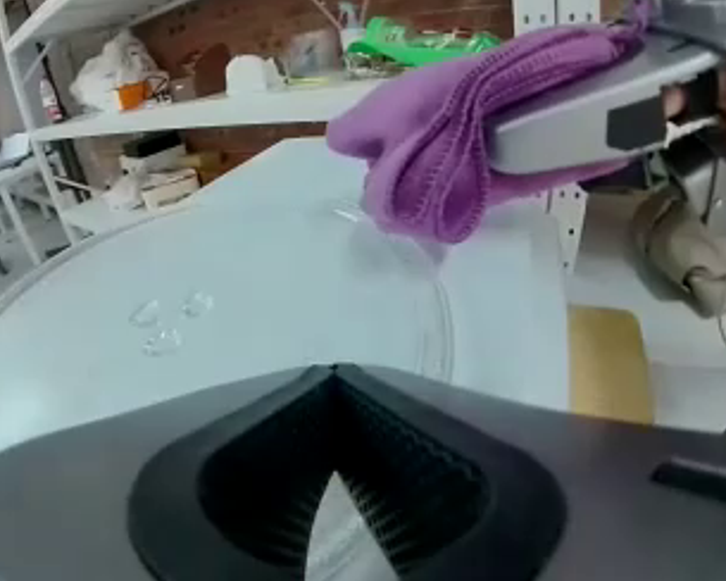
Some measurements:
### which of the spot at pixel (48, 210) and the spot at pixel (479, 15) does the camera see from farther away
Reply in plain English.
When the spot at pixel (48, 210) and the spot at pixel (479, 15) are compared by camera distance, the farther is the spot at pixel (48, 210).

### What distance is there between the spot at pixel (615, 277) and the spot at pixel (48, 210)? Round it. Reply in plain English.
The spot at pixel (48, 210) lies at a distance from the spot at pixel (615, 277) of about 447 cm.

### Measure the straight-line distance from the spot at pixel (524, 63) to the spot at pixel (479, 15). Round it. Reply in plain English.
The spot at pixel (524, 63) and the spot at pixel (479, 15) are 102 cm apart.

### Is the spot at pixel (20, 229) in front of the spot at pixel (615, 277), as seen from the camera? Reply YES or NO.
NO

### What distance is the spot at pixel (498, 165) from the camera at? Round it. Reply in plain English.
The distance from the camera to the spot at pixel (498, 165) is 14 cm.

### the depth at the spot at pixel (441, 32)? Round it. Reply in plain English.
From the lens, the spot at pixel (441, 32) is about 90 cm away.

